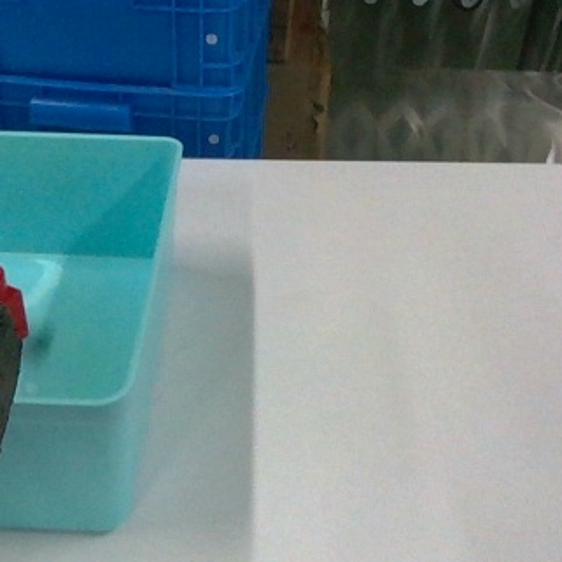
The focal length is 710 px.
To line up on the blue box at <84, 450>, the camera view shows the gripper should go down.
Compared with the fingertips, the blue box at <84, 450> sits off to the side by 75 mm left.
Measured from the camera, the blue box at <84, 450> is 301 mm away.
